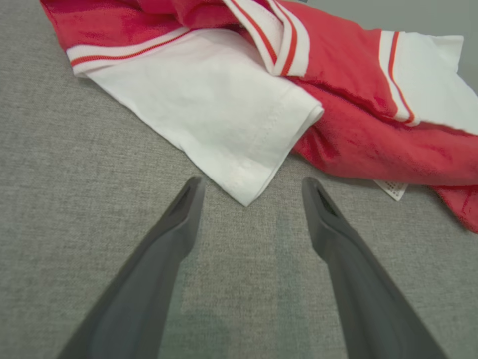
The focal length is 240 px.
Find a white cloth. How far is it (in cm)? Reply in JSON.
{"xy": [233, 113], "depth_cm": 12.5}
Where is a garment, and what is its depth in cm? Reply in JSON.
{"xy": [406, 130], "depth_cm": 14.0}
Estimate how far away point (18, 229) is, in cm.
10.1
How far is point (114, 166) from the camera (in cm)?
12.3
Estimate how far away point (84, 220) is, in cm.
10.9
